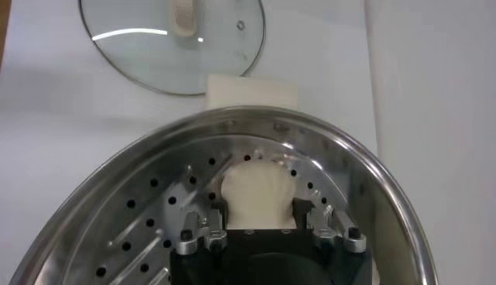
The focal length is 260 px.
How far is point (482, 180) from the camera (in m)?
0.552
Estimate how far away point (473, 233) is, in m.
0.522
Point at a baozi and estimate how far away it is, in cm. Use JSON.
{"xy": [259, 195], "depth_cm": 23.8}
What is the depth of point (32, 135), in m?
0.327
